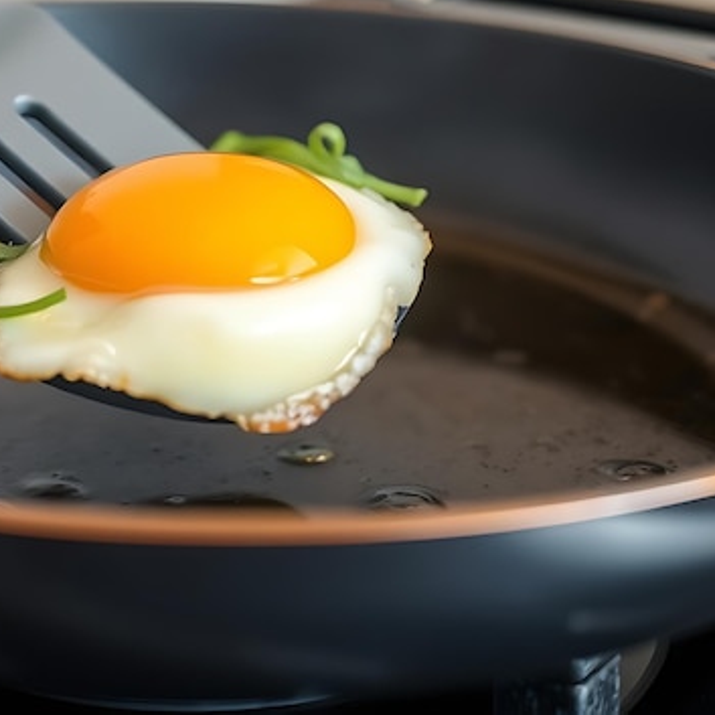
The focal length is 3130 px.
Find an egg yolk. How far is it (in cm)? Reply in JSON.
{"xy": [199, 225], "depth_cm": 53.4}
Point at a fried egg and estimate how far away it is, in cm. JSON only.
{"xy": [213, 286], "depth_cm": 53.4}
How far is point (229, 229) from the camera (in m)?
0.534
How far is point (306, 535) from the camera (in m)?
0.436
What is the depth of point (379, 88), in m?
0.595
